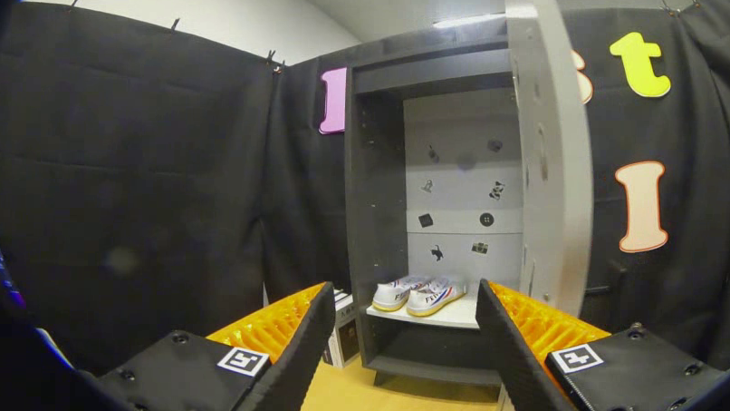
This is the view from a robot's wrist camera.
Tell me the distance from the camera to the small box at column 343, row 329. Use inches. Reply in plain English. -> The small box at column 343, row 329 has a depth from the camera of 29.2 inches.
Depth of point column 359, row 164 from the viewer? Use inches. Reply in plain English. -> The scene depth at point column 359, row 164 is 24.3 inches.
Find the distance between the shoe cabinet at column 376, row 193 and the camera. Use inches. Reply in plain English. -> From the look of it, the shoe cabinet at column 376, row 193 is 26.7 inches from the camera.
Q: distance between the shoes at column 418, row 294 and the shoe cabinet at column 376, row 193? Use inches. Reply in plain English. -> The estimated distance from the shoe cabinet at column 376, row 193 to the shoes at column 418, row 294 is 10.8 inches.
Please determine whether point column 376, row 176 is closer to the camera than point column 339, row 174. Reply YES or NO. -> YES
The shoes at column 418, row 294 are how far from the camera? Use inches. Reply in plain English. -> The photo places the shoes at column 418, row 294 at a depth of 24.1 inches.
